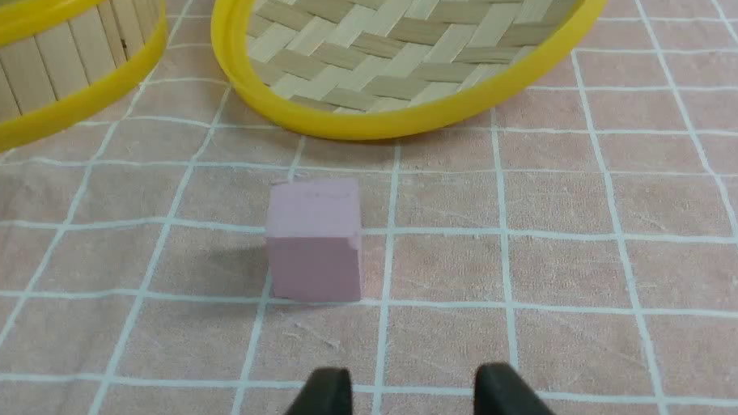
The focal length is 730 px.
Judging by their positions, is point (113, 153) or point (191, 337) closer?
point (191, 337)

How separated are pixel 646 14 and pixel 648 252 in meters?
0.22

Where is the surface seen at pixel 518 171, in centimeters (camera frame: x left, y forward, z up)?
(-7.2, 35.4, 1.8)

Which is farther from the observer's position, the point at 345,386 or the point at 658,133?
the point at 658,133

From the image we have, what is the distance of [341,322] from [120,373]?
0.276ft

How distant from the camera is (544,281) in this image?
0.981ft

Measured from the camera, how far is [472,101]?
1.150ft

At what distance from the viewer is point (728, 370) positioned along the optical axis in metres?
0.26

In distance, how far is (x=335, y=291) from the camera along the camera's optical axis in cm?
29.0

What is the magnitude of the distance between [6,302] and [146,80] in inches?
6.63

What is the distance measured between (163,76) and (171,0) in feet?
0.32

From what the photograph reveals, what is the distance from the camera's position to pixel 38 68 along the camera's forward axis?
14.55 inches

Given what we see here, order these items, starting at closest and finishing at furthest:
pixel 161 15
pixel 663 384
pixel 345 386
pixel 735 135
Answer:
pixel 345 386, pixel 663 384, pixel 735 135, pixel 161 15

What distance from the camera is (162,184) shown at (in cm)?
35.5

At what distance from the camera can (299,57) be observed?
42.9 centimetres

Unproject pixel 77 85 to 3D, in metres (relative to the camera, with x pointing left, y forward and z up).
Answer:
(0.151, 0.388, 0.063)

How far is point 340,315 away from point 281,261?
0.03 metres

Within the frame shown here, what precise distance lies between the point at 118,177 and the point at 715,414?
27.9 cm

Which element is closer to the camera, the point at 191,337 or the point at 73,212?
the point at 191,337

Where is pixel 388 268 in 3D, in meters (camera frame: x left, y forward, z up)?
(-0.008, 0.308, -0.026)

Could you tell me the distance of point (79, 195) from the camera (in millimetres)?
351

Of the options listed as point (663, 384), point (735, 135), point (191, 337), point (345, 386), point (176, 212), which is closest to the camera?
point (345, 386)

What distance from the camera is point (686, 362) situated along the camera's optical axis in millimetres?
267
